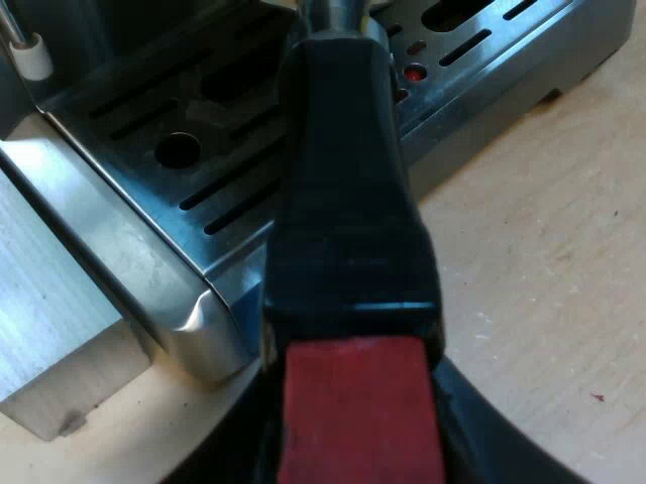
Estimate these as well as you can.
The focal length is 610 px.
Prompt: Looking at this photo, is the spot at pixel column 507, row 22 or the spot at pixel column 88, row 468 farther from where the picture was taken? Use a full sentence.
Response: For the spot at pixel column 507, row 22 versus the spot at pixel column 88, row 468, the deeper object is the spot at pixel column 507, row 22.

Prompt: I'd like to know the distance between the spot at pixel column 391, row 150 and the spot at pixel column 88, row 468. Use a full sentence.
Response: A string stretched from the spot at pixel column 391, row 150 to the spot at pixel column 88, row 468 would measure 208 mm.

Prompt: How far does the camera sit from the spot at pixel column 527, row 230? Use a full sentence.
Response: From the viewpoint of this photo, the spot at pixel column 527, row 230 is 317 mm away.

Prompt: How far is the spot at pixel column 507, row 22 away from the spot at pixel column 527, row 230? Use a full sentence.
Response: The vector from the spot at pixel column 507, row 22 to the spot at pixel column 527, row 230 has a length of 105 mm.

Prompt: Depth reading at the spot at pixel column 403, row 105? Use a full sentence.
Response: The camera depth at the spot at pixel column 403, row 105 is 281 mm.

